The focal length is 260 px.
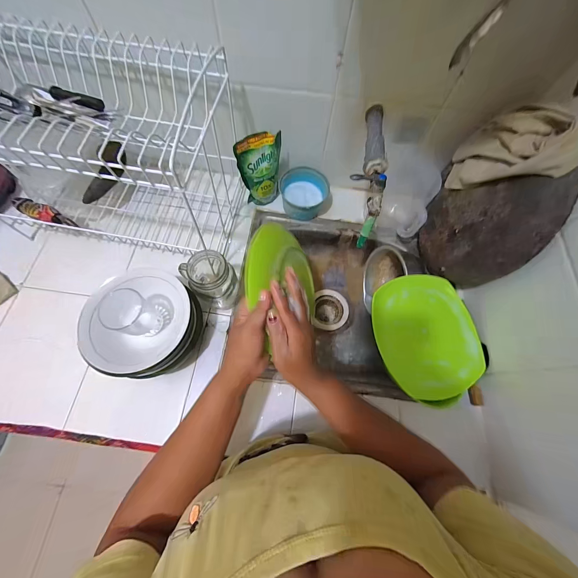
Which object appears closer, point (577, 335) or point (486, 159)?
point (577, 335)

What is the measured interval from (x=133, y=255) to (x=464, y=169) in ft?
2.249

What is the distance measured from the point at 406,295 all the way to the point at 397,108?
0.348 metres

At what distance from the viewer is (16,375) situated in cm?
52.3

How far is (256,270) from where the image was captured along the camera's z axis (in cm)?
35.8

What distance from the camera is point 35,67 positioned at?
0.418 meters

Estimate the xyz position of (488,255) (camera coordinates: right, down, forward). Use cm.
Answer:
(32.4, -5.5, 42.8)

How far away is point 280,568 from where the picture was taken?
169 millimetres

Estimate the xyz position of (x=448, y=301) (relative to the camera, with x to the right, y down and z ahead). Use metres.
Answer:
(0.318, 0.025, 0.525)

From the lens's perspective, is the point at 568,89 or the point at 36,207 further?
the point at 36,207

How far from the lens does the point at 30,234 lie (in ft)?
1.898

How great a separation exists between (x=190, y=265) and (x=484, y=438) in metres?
0.614

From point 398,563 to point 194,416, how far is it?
0.795ft

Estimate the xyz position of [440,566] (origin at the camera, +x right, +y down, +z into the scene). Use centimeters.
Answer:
(9.7, 17.7, 16.8)

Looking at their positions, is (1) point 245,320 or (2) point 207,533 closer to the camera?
(2) point 207,533

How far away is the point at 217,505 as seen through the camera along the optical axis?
0.214 meters

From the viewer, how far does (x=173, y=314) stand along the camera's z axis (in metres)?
0.483

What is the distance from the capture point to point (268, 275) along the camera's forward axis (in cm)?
37.2

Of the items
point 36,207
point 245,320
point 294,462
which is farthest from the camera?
point 36,207

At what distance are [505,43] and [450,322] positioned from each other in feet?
1.639

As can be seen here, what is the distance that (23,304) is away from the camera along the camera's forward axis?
1.793 feet

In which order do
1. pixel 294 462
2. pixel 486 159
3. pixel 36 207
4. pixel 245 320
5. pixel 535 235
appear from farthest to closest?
pixel 36 207
pixel 486 159
pixel 535 235
pixel 245 320
pixel 294 462

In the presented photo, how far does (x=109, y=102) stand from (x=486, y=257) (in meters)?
0.669
